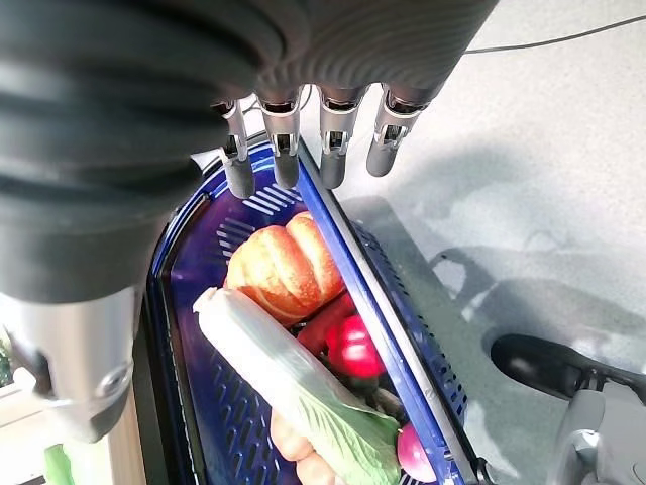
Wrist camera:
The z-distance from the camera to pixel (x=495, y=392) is 52 centimetres.
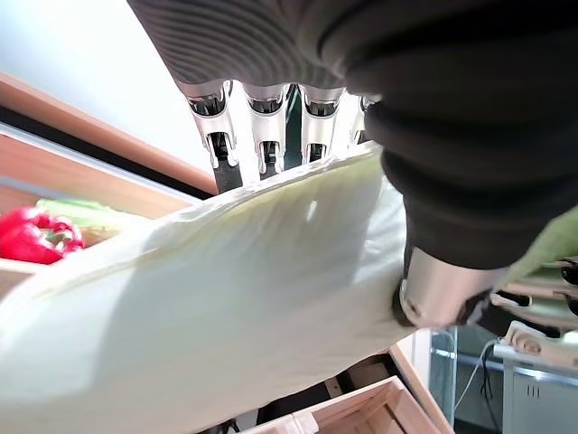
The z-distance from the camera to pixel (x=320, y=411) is 58 centimetres.
